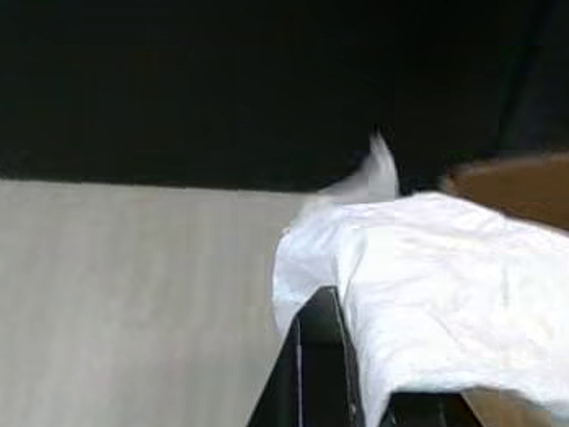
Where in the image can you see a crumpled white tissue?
(535, 328)

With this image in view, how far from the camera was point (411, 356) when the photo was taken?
7.7cm

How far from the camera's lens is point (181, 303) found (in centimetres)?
88.5

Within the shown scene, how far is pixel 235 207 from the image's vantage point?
99.3 cm

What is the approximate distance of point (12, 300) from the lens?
87.3 cm

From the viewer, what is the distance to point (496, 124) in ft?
2.94

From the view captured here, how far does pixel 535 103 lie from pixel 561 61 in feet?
0.21

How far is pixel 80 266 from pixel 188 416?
0.27m

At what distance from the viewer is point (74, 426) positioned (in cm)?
76.6

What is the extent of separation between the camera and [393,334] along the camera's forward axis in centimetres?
8.0

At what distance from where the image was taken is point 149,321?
865 mm

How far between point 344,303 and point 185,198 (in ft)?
3.02

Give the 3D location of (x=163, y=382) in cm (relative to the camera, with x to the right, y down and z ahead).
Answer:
(-14.8, 20.8, 81.2)

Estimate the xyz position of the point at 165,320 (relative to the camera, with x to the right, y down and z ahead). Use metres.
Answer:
(-0.156, 0.141, 0.868)

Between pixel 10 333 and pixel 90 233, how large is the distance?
177 mm
